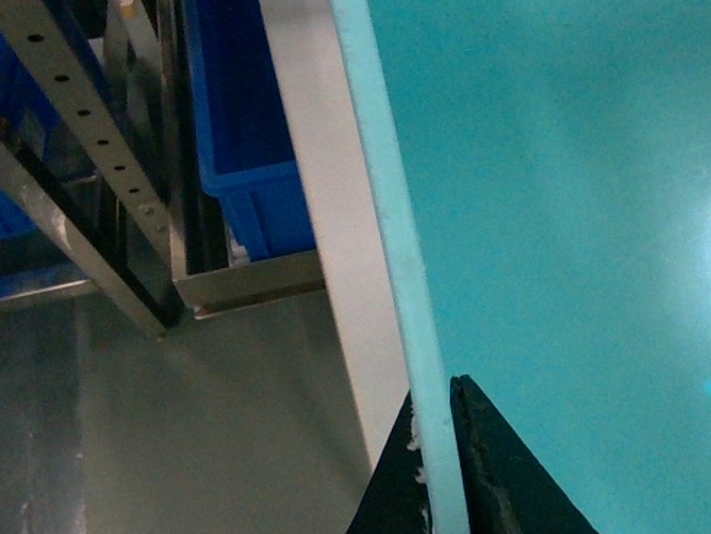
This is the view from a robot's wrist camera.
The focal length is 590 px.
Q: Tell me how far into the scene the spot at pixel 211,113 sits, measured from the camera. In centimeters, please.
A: 77.0 cm from the camera.
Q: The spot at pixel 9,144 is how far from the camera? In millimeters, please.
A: It's about 610 mm away.
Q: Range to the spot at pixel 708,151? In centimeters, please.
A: Looks like 17.2 cm.
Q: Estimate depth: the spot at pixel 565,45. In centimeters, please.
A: That's 17.6 cm.
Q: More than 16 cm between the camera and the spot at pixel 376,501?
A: No
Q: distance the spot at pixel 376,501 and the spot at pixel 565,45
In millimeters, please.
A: Roughly 156 mm in a straight line.
